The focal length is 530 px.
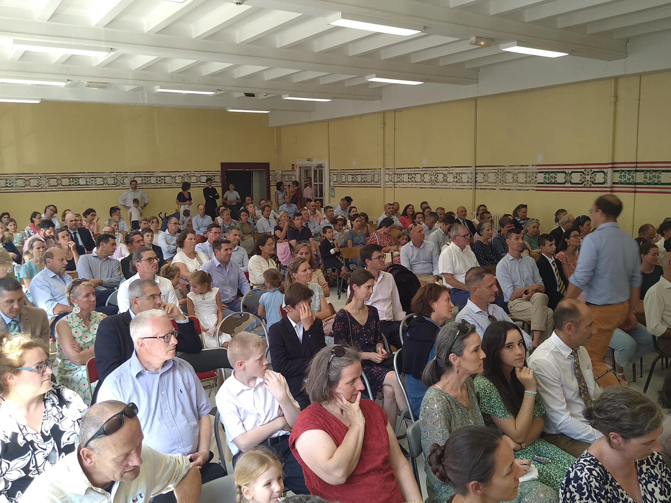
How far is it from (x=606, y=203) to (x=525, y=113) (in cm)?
605

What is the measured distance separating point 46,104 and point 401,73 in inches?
357

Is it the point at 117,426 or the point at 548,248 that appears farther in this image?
the point at 548,248

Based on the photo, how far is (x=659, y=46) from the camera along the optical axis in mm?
7184

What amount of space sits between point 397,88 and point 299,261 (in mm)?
7930

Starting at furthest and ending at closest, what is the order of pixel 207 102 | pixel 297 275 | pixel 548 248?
pixel 207 102 > pixel 548 248 > pixel 297 275

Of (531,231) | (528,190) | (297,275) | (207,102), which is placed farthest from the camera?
(207,102)

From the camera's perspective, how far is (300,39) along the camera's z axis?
6984mm

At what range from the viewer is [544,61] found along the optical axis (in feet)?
28.1

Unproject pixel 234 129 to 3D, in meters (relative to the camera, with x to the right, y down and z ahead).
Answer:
(-2.99, -3.63, 15.66)

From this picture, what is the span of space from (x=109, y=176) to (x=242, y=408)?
12.9 m

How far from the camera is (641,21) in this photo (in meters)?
6.37

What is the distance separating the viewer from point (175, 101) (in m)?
13.0

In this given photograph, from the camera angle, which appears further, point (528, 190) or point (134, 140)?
point (134, 140)

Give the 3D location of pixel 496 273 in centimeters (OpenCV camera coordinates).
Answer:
(167, 23, 547)

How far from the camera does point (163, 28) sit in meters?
6.52

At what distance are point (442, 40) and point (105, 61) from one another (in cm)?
542

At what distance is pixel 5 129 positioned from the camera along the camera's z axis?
12500mm

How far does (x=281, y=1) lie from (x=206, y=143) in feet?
35.5

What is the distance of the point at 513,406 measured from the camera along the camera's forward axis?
2738 mm

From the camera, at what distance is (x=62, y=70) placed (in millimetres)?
8766

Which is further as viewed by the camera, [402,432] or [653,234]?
[653,234]

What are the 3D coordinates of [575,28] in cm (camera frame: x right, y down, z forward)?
(311, -289, 684)
